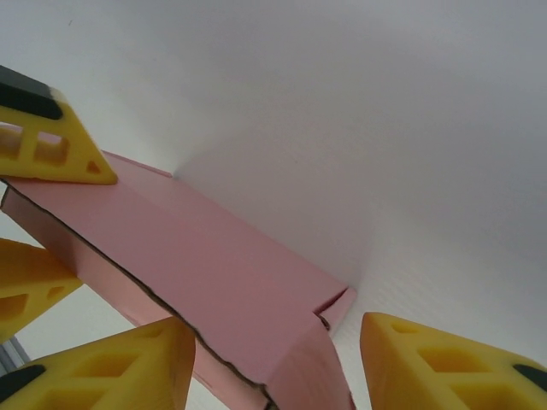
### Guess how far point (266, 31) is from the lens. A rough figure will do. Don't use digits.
Twenty-four centimetres.

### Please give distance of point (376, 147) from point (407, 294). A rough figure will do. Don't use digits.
Nine centimetres.

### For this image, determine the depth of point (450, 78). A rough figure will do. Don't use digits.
Nineteen centimetres.

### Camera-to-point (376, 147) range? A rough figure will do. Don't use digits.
Twenty centimetres.

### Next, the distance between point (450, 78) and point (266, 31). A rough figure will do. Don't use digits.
Thirteen centimetres.

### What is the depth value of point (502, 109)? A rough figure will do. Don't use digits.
Eighteen centimetres.

